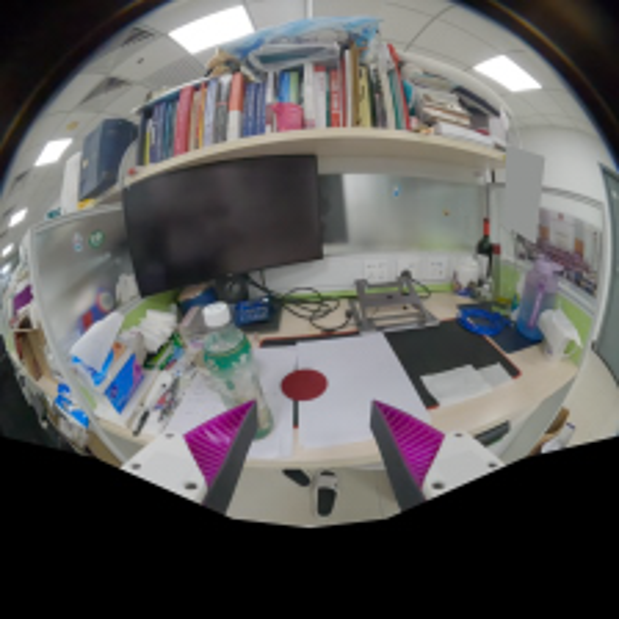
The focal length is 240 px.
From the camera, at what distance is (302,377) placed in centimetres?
46.3

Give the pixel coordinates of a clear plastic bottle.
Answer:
(227, 352)

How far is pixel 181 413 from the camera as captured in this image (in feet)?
1.25

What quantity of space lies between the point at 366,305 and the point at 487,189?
66.9 cm

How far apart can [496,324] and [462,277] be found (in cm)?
21.8

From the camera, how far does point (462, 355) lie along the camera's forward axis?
1.511 feet

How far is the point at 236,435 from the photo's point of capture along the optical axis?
10.7 centimetres

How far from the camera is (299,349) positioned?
1.825ft

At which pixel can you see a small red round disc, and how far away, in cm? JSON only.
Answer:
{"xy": [308, 382], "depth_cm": 44.8}

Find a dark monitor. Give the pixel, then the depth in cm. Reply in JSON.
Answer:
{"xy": [222, 222], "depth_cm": 58.4}

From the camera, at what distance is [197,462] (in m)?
0.08

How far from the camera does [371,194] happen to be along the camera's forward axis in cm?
71.4

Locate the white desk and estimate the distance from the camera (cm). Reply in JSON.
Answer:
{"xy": [338, 454], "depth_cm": 30.3}

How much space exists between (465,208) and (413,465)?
3.071 feet

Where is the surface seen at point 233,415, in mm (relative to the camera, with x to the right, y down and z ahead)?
(-45, 63, 126)

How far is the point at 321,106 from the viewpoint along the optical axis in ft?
1.39

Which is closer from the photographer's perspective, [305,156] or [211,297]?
[305,156]

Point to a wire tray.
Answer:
(393, 299)

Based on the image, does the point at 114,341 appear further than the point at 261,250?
No

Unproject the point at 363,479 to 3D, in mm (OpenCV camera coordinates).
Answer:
(241, 773, 870)

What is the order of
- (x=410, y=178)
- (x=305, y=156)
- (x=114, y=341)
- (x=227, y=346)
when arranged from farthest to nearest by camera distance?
(x=410, y=178), (x=305, y=156), (x=114, y=341), (x=227, y=346)

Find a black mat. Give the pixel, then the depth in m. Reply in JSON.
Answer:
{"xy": [443, 352], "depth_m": 0.483}

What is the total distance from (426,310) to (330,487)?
30.39 inches
